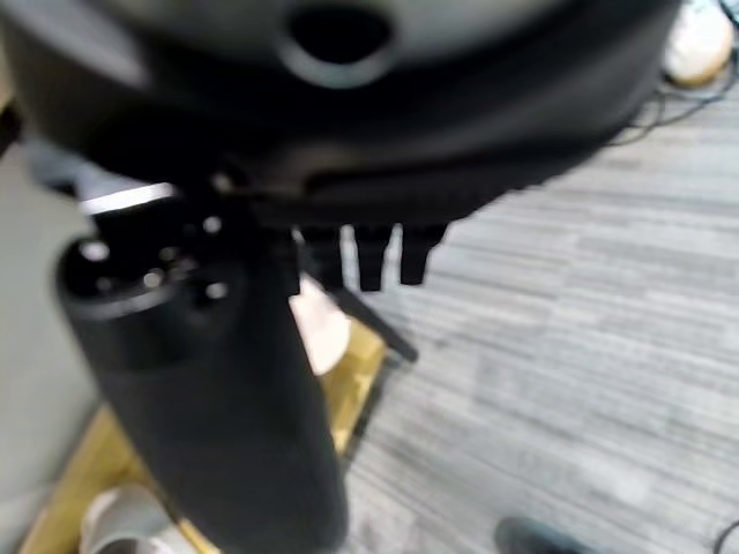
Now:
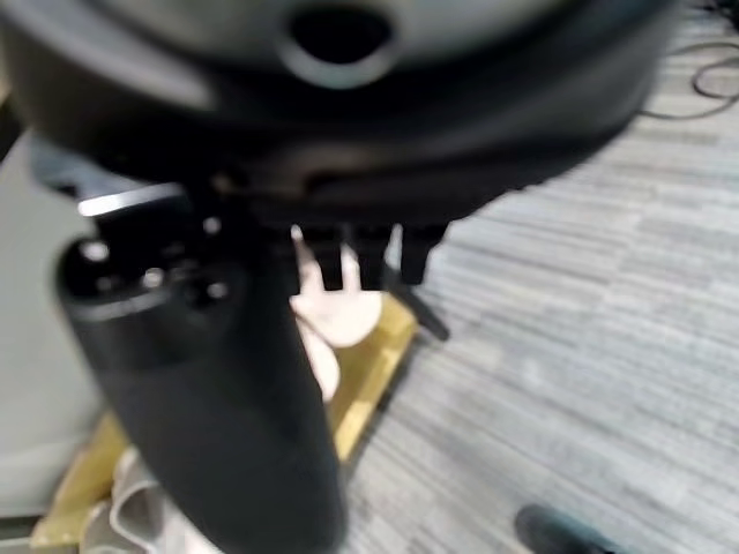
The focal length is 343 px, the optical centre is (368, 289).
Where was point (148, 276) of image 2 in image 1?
on the gripper
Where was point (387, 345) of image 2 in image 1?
[358, 370]
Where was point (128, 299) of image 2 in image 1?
on the gripper
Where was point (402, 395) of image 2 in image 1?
[377, 418]
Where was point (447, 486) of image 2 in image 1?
[426, 508]
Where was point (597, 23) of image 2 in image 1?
on the gripper
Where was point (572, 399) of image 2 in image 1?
[535, 409]
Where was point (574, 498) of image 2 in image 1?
[546, 505]
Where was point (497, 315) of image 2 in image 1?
[461, 334]
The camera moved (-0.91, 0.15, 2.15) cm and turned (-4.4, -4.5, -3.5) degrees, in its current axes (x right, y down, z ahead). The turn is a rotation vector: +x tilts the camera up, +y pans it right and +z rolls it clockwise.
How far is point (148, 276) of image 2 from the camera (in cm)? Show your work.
In image 1: it moves with the camera, so can't triangulate
Depth ≈ 6.4 cm
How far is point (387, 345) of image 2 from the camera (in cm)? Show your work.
In image 1: (358, 370)
Lens distortion: small
With the camera's turn undone = (358, 370) rotated by (4.4, 4.5, 3.5) degrees = (381, 343)
Shift in x = 381 − 387 = -6 px, too small to triangulate
Depth ≈ 58.9 cm
